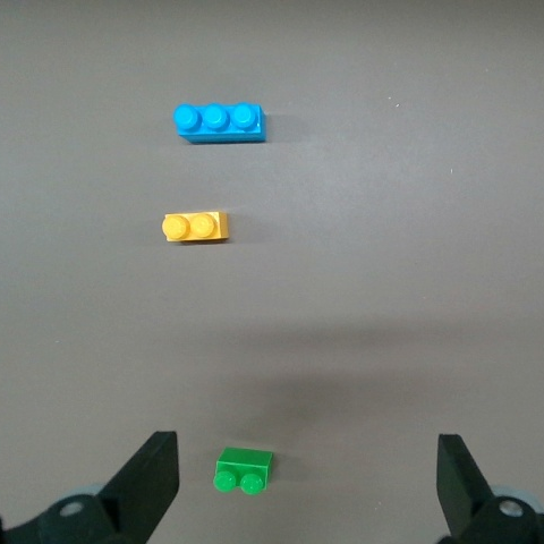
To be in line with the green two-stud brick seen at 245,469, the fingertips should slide 101 millimeters left.
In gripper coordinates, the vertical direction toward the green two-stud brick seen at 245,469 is down.
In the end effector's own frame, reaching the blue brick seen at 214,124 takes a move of 125 millimeters left, 201 millimeters up and 335 millimeters forward.
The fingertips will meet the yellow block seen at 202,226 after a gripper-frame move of 142 millimeters left, 90 millimeters up and 335 millimeters forward.
